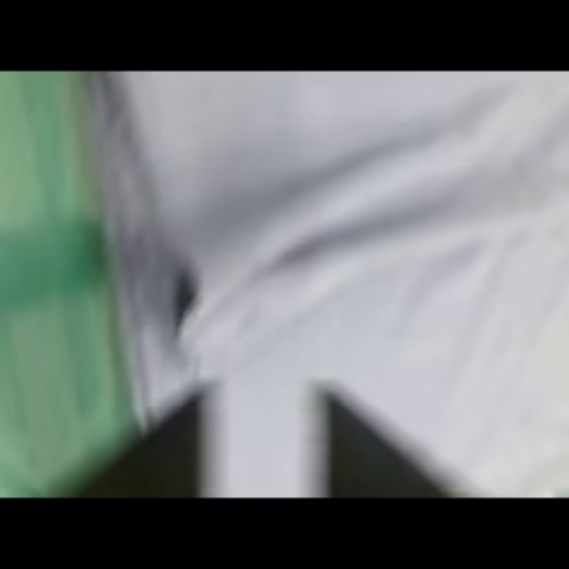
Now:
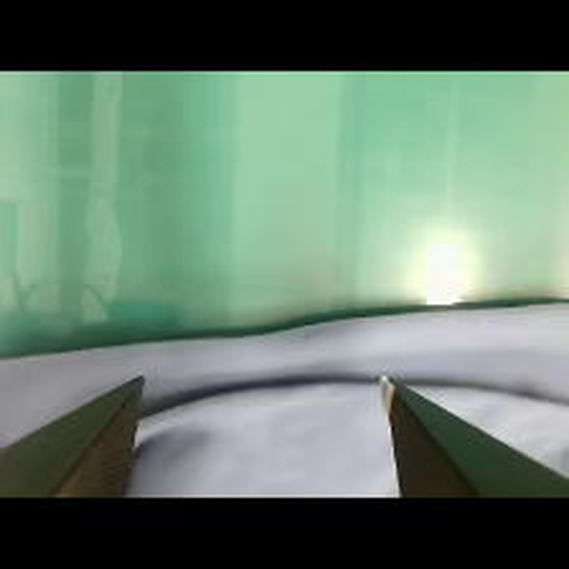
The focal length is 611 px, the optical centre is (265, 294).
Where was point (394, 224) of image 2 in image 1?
out of view
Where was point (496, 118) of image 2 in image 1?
out of view
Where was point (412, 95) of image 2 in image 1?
out of view
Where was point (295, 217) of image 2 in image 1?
out of view
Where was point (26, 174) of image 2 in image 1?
out of view
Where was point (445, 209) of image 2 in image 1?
out of view
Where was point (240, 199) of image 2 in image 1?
out of view
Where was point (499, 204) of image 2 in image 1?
out of view
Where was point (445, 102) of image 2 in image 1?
out of view
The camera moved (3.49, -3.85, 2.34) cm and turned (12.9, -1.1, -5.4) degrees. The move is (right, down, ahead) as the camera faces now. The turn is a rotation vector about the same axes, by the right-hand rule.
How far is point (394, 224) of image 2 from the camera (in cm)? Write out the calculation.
Match in image 1: out of view, so can't triangulate
Estimated depth ~ 28.4 cm
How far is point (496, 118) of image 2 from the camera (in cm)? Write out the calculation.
Match in image 1: out of view, so can't triangulate
Estimated depth ~ 30.0 cm
